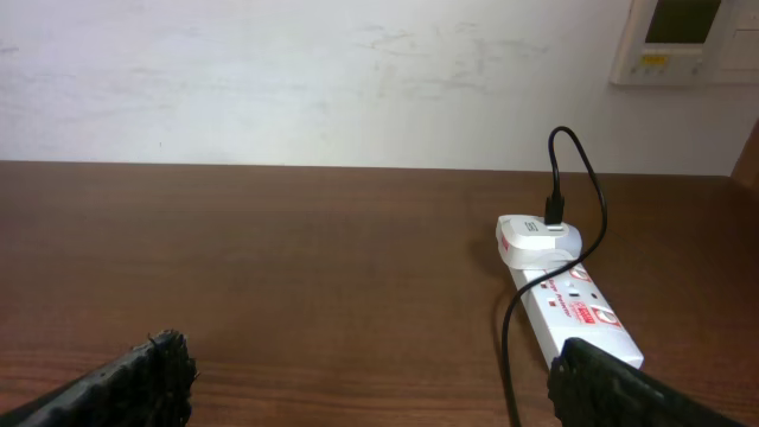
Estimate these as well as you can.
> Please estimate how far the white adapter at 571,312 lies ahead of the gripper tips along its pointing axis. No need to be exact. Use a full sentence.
Depth-wise, along the approach, the white adapter at 571,312 lies in front of the fingers by 18 cm.
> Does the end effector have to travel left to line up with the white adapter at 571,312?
no
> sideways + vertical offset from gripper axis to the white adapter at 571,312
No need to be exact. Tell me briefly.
Go 16 cm to the right and 13 cm down.
